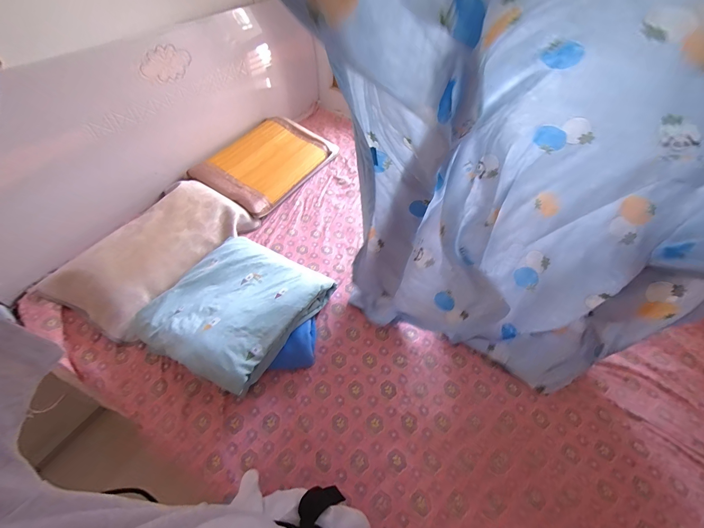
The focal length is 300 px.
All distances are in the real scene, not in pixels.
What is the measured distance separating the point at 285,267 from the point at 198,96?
2.858 ft

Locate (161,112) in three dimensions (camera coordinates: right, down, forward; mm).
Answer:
(-735, -584, 1177)

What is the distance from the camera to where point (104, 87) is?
0.951m

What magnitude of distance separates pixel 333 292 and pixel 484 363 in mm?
557

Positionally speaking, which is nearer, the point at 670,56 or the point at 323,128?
the point at 670,56

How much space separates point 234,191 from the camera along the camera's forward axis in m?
1.297

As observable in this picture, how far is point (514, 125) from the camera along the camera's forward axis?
799mm

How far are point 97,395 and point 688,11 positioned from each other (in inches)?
61.32

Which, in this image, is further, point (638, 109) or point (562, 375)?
point (562, 375)

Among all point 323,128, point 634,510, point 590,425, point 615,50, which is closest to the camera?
point 615,50

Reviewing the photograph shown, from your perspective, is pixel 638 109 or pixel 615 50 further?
pixel 638 109

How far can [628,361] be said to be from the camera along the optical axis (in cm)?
103.3

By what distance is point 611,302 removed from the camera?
0.875 metres

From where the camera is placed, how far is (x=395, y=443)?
84.6 centimetres

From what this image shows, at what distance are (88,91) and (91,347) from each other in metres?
0.787

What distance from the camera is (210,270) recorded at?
105.6 centimetres

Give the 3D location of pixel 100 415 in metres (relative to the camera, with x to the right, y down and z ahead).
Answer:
(-1.035, 0.621, 1.252)

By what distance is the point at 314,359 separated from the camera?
3.176 ft

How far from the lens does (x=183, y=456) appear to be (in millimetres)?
812

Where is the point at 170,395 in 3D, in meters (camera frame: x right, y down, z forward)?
(-0.534, 0.388, 0.898)

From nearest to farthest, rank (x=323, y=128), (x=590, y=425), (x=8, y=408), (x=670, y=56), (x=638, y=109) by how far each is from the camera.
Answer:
(x=8, y=408)
(x=670, y=56)
(x=638, y=109)
(x=590, y=425)
(x=323, y=128)

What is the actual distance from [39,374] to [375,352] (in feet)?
2.871

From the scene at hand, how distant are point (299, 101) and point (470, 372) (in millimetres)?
1770
